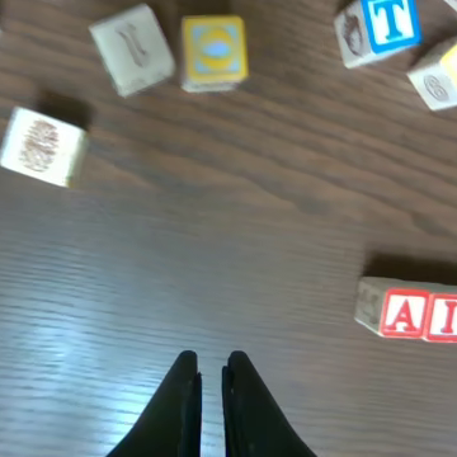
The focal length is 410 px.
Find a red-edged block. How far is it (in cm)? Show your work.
Pixel: (450, 316)
Endpoints: (445, 342), (451, 294)
Span in the image = √((451 − 445)² + (342 − 294)²) = 48 px
True span ≈ 2.9 cm
Depth = focal length × true span / span in the image = 410 × 2.9 / 48 = 24.8 cm
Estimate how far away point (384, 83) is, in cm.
25.2
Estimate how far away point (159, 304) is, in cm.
24.4
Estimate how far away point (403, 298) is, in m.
0.239
